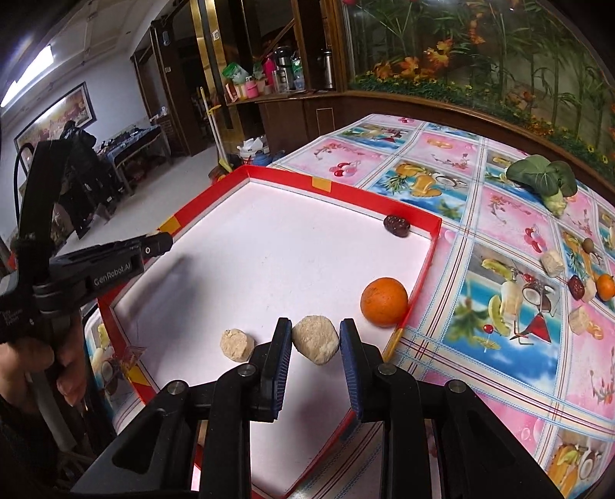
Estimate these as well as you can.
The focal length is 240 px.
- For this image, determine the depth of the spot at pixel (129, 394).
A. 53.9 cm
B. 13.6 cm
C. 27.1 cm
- B
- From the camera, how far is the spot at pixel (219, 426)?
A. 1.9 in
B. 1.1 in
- A
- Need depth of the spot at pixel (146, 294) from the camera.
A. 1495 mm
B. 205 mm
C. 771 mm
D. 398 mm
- B
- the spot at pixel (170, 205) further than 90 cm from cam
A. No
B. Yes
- B
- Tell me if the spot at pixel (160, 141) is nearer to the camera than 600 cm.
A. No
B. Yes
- B
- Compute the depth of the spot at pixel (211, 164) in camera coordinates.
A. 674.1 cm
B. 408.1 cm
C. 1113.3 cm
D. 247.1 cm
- D
